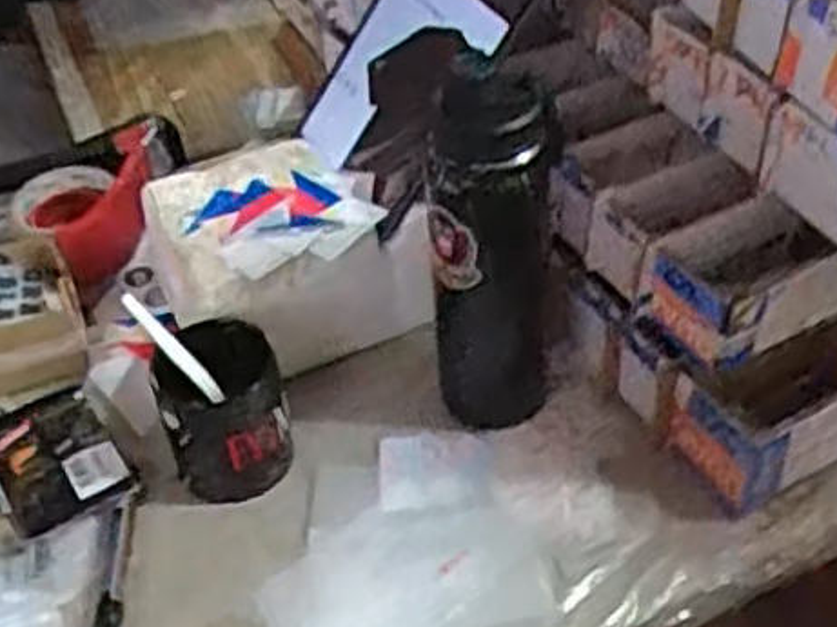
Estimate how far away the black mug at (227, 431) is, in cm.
80.5
